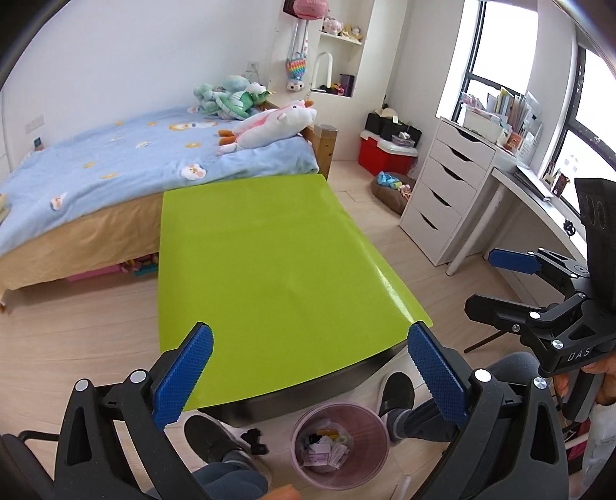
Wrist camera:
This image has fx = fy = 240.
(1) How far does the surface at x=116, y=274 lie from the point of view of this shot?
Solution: 77.3 centimeters
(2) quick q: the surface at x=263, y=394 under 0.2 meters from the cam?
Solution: no
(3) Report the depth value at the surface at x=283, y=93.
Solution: 131.1 centimeters
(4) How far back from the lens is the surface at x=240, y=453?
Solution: 40.6 centimeters
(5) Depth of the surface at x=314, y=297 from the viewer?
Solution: 40.9 centimeters
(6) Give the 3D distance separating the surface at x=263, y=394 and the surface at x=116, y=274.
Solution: 93.4 centimeters
